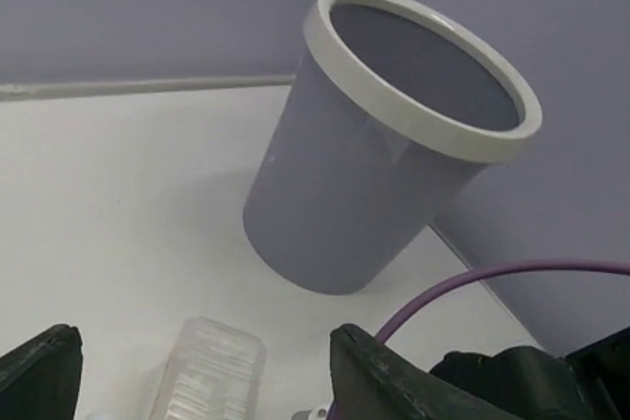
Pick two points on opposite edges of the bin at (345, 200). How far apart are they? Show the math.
Physical size ~ 34.3 cm
Opposite edges: (308, 289), (450, 19)
Size in the image = sqrt((450 - 308)**2 + (289 - 19)**2) = 305 px
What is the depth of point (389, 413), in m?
0.096
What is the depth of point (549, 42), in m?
0.746
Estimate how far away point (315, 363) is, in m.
0.634
